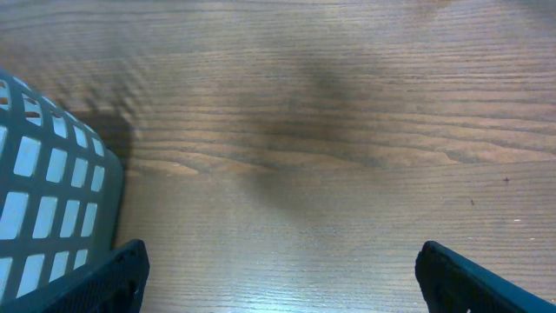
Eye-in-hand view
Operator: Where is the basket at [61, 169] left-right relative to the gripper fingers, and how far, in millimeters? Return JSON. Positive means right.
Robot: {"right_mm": -150}
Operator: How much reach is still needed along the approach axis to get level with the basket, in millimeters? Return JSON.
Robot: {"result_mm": 97}
